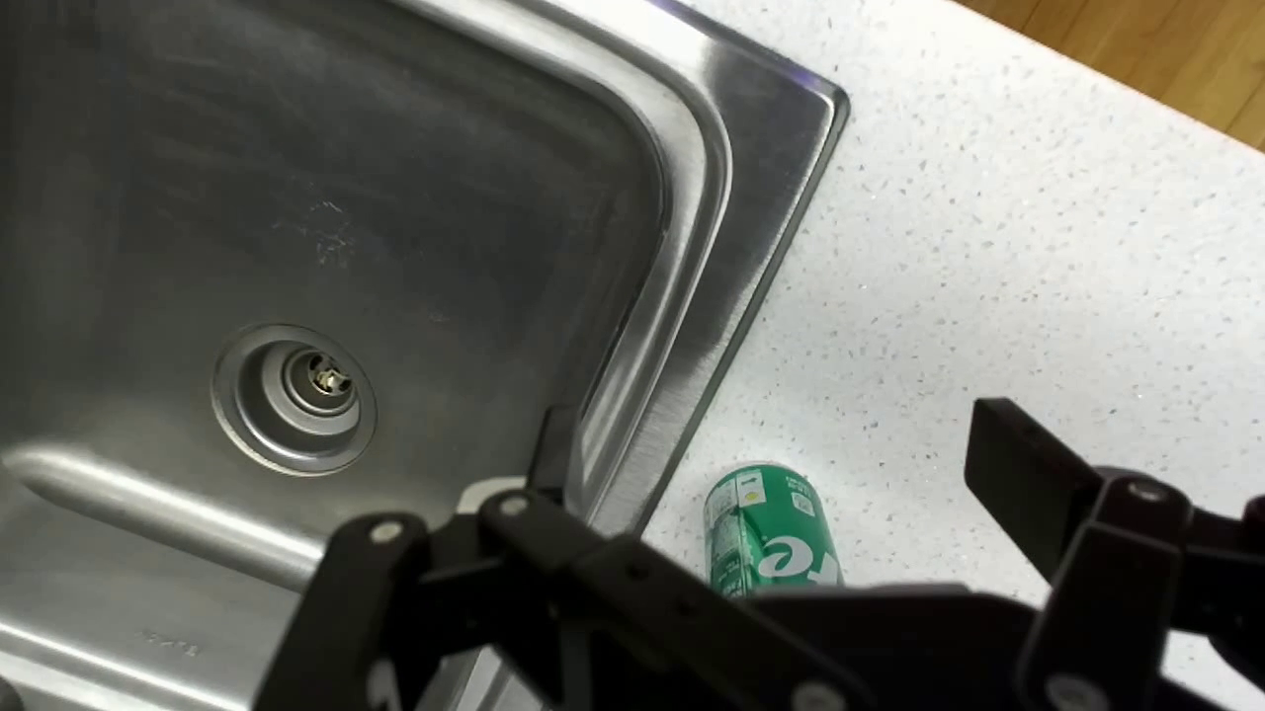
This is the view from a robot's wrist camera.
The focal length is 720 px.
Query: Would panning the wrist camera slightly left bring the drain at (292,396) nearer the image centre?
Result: Yes
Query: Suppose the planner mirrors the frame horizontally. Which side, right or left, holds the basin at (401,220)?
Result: Right
